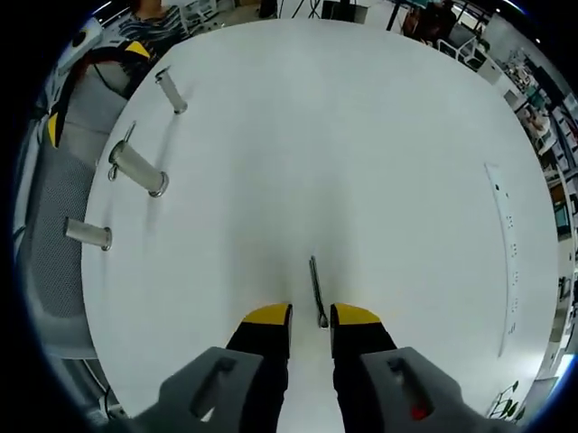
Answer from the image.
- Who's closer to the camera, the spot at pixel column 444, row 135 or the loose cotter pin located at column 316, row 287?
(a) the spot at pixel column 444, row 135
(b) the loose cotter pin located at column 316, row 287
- (b) the loose cotter pin located at column 316, row 287
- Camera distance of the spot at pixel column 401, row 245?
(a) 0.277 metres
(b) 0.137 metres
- (b) 0.137 metres
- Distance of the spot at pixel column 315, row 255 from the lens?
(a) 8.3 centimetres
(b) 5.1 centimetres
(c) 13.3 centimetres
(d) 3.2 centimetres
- (c) 13.3 centimetres
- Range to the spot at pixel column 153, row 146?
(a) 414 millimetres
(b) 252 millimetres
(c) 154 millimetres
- (c) 154 millimetres
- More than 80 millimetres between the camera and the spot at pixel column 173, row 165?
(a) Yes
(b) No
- (a) Yes
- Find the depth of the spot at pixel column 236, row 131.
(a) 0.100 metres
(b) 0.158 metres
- (b) 0.158 metres
